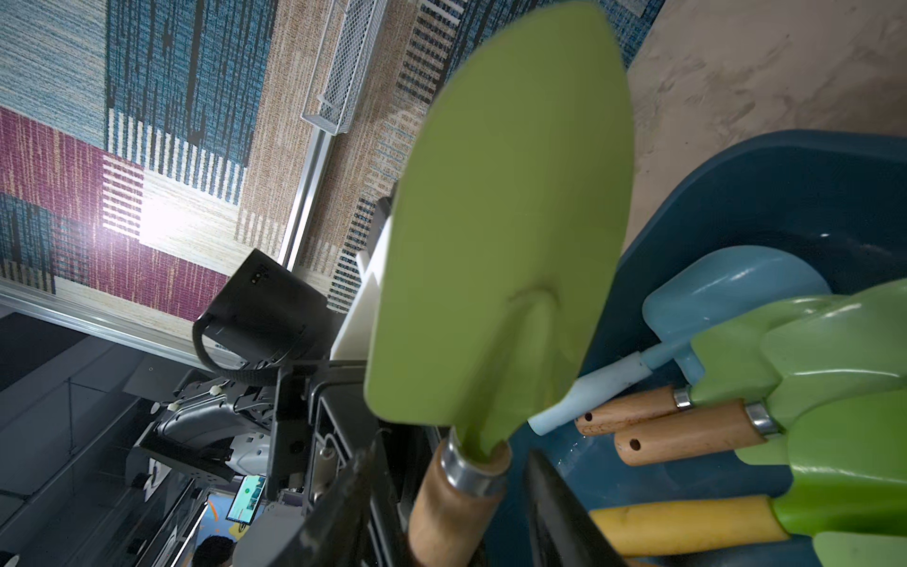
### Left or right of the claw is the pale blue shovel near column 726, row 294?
right

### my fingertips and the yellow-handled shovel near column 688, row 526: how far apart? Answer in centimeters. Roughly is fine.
17

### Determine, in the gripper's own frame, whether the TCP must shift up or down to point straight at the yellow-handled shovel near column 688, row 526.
down

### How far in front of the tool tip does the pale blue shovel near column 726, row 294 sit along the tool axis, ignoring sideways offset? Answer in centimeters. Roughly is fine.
11

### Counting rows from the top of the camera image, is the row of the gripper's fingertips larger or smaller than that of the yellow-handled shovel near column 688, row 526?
smaller

